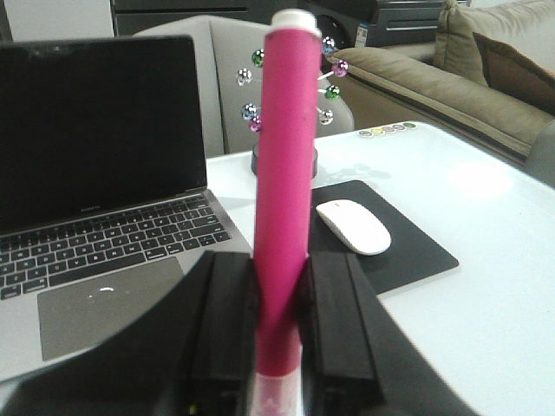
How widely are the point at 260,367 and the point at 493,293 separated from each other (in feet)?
1.460

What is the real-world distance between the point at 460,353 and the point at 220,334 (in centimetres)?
39.4

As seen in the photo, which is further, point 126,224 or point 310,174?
point 126,224

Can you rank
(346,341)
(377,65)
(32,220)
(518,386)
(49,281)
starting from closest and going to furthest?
(346,341)
(518,386)
(49,281)
(32,220)
(377,65)

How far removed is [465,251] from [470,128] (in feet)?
2.519

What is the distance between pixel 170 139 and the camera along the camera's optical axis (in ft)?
1.789

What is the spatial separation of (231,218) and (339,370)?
1.609 ft

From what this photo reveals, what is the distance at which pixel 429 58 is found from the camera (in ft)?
5.506

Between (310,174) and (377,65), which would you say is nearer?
(310,174)

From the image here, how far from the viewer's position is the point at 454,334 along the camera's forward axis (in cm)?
42.4

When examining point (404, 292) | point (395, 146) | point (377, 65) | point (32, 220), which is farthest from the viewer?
point (377, 65)

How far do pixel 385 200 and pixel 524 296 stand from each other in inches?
8.27

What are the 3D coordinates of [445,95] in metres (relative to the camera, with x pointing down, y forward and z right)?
(-0.278, 1.281, 0.500)

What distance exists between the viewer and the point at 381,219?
577mm

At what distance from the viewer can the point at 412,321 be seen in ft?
1.429

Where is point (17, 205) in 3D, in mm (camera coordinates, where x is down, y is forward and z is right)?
(20, 489, -297)

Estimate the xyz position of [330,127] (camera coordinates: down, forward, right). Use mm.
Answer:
(-121, 845, 104)

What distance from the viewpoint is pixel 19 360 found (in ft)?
1.171

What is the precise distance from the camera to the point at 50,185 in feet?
1.636

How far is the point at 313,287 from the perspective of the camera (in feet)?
0.318

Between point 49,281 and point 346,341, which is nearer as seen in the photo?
point 346,341

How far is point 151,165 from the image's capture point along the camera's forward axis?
1.792 feet

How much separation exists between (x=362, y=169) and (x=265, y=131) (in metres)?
0.607
